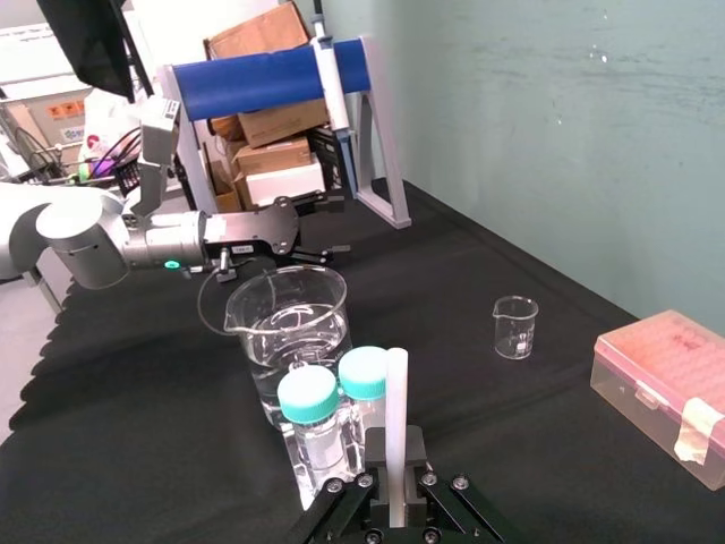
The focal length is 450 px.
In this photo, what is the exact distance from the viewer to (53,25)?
38.32 inches

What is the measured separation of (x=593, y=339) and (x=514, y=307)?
0.088 m

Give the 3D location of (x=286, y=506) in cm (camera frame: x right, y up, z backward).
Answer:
(-5.9, -16.5, -32.3)

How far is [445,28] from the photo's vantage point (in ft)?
3.509

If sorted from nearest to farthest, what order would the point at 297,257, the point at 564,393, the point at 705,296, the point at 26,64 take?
the point at 564,393 → the point at 297,257 → the point at 705,296 → the point at 26,64

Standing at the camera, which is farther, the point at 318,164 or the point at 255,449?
the point at 318,164

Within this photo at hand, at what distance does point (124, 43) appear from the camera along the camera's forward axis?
1101 mm

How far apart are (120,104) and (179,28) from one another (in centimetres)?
133.9

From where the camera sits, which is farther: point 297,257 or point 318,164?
point 318,164

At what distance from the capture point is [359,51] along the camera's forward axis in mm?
623

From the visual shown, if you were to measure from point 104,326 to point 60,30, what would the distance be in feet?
2.692

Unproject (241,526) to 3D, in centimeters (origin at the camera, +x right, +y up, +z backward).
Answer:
(-8.8, -17.5, -31.3)

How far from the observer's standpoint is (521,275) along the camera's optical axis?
55.4 cm

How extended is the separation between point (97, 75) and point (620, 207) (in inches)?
47.38

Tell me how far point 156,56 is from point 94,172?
151.2 centimetres

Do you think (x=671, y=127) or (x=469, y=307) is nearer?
(x=469, y=307)

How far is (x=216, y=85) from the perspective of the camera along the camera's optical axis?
56.6 cm

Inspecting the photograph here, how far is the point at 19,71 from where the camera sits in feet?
7.747

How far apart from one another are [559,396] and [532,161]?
26.44 inches

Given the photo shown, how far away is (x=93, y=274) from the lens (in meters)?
0.448

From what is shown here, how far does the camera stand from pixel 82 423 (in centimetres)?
41.8

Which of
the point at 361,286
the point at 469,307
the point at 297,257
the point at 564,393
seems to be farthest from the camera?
the point at 361,286

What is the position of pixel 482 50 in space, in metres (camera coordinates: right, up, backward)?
(0.253, 0.503, -0.975)
